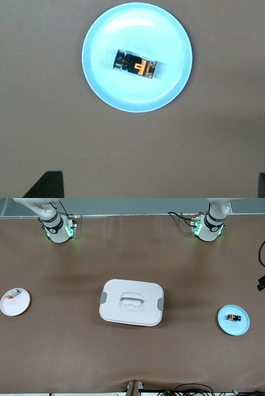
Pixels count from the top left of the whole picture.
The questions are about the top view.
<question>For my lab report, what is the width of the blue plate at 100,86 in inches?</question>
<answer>Roughly 7.4 inches</answer>
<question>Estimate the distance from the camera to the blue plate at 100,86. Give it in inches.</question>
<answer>Roughly 22.5 inches</answer>
